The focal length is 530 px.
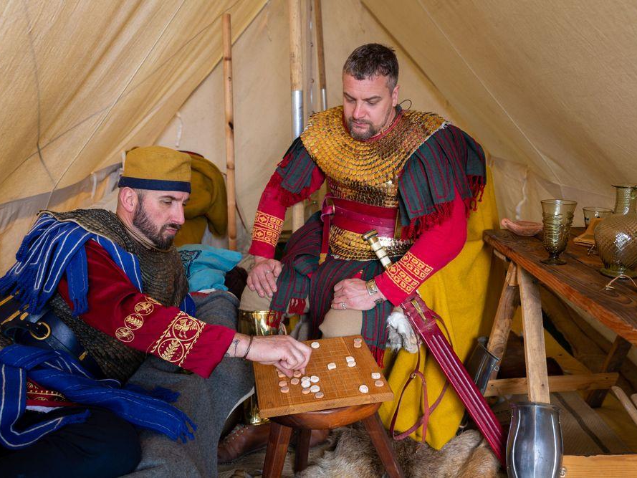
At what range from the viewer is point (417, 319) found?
1.92 metres

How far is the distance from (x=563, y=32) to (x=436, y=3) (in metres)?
0.76

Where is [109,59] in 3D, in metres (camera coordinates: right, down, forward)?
(-0.71, -0.61, 1.80)

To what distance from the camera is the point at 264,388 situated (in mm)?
1401

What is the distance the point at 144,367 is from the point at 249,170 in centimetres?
202

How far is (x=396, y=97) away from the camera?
207cm

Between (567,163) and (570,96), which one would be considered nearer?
(570,96)

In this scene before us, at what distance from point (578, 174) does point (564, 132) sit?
33 centimetres

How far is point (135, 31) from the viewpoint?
1801mm

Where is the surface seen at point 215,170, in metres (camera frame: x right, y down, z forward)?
(-0.62, -0.41, 3.18)

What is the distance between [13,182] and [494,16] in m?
1.77

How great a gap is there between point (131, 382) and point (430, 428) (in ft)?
3.48

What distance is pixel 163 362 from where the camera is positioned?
1739mm

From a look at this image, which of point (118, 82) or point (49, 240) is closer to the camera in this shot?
point (49, 240)

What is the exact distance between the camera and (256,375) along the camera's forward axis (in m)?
1.47

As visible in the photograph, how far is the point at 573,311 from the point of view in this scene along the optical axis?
308cm

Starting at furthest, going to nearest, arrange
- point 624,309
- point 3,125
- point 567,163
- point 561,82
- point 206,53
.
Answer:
point 206,53, point 567,163, point 561,82, point 3,125, point 624,309

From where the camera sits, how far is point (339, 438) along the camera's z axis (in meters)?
2.01

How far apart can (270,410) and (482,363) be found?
992mm

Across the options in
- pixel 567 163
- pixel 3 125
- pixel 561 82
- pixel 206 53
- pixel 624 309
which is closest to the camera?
pixel 624 309

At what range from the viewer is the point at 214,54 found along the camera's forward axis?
9.99ft

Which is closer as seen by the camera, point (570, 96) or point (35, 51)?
point (35, 51)

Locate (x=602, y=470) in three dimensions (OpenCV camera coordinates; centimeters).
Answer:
(83, 68, 158)
